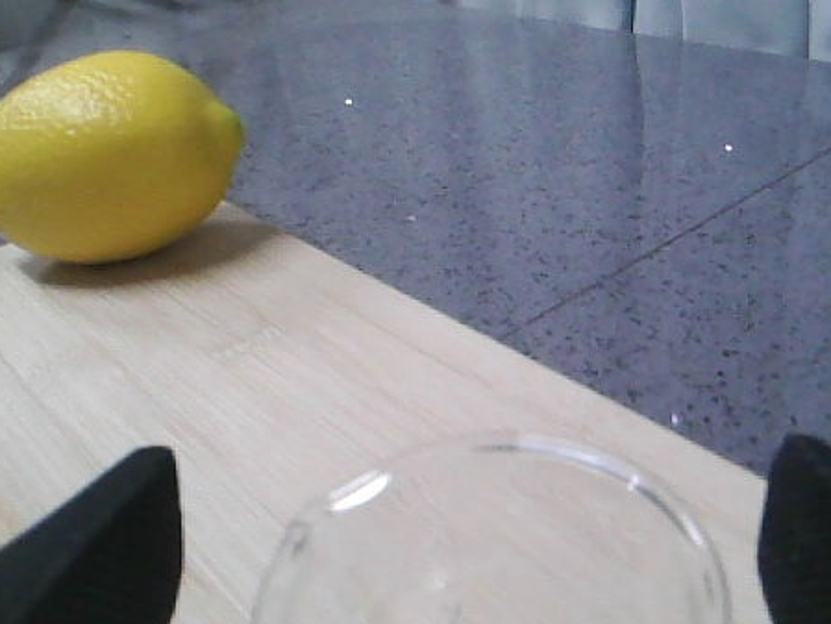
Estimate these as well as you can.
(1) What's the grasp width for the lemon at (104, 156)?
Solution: 7.6cm
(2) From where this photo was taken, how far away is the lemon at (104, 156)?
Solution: 27.1cm
